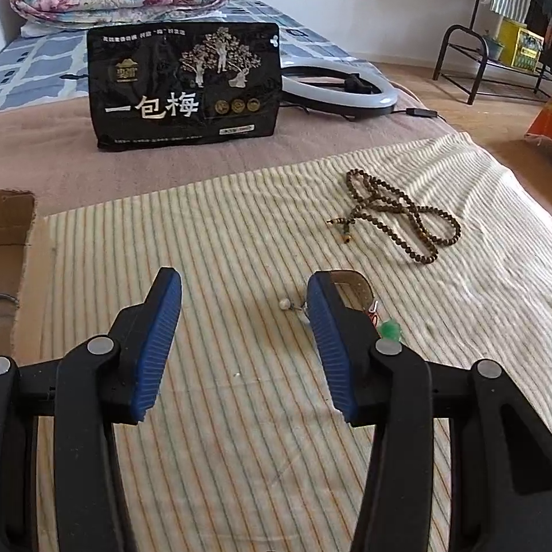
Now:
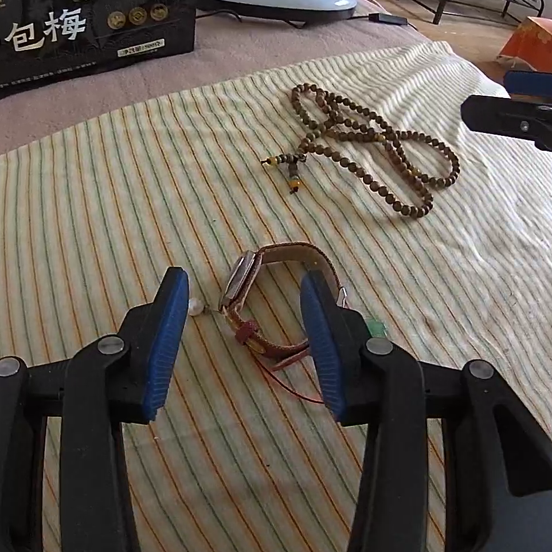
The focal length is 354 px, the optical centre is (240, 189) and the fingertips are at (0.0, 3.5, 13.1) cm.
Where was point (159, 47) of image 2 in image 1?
[249, 130]
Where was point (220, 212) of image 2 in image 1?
[299, 251]
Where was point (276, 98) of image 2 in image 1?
[335, 178]
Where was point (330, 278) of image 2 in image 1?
[366, 294]
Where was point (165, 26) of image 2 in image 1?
[256, 116]
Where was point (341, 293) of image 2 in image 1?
[373, 305]
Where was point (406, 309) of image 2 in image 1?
[414, 318]
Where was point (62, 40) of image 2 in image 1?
[179, 115]
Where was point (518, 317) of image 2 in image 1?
[496, 334]
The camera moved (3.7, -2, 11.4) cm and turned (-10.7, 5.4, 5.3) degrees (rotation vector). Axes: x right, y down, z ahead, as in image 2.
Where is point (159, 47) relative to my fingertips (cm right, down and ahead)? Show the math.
In image 1: (249, 130)
Lens distortion: too large to triangulate
Estimated depth ≈ 31.5 cm
Right of the camera ≈ -7.8 cm
Down from the camera ≈ -13.7 cm
Offset = (right, down, depth) − fingertips = (-7.8, -13.7, 31.5) − (0.0, 3.5, 13.1) = (-7.8, -17.2, 18.4) cm
Would closing now pinch that exact spot? no
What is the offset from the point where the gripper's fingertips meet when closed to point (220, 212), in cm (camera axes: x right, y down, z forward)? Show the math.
In image 1: (299, 251)
Lens distortion: small
Without the rotation = (299, 251) rotated by (10.7, -5.4, -5.3) degrees = (267, 180)
Parallax in x = 267 − 220 = 47 px
Pixels from centre = 267 − 240 = 27 px
Depth = (focal length × move right − pixels from centre × move ahead) / parallax = (354 × 3.7 − 27 × 11.4) / 47 = (1309.8 − 307.8) / 47 = 1002 / 47 = 21.3 cm
Right of the camera = (x − centre x) × depth / focal length = (220 − 240) × 21.3 / 354 = -1.2 cm
Down from the camera = (y − centre y) × depth / focal length = (212 − 189) × 21.3 / 354 = 1.4 cm
Offset = (right, down, depth) − fingertips = (-1.2, 1.4, 21.3) − (0.0, 3.5, 13.1) = (-1.2, -2.1, 8.2) cm
Would closing now pinch that exact spot? no
